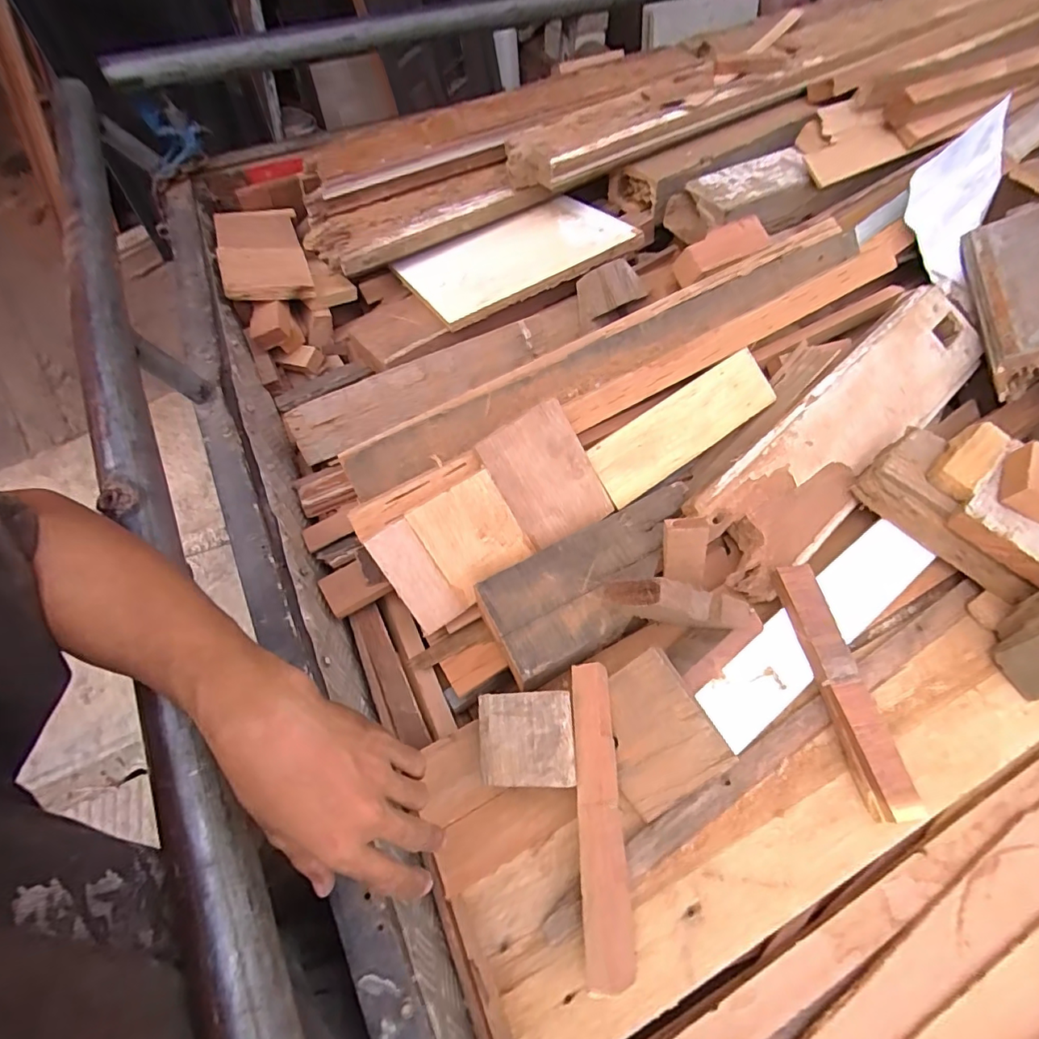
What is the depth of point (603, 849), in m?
0.401
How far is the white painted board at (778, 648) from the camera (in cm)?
50.9
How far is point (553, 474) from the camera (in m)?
0.542
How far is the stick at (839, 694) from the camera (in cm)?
46.7
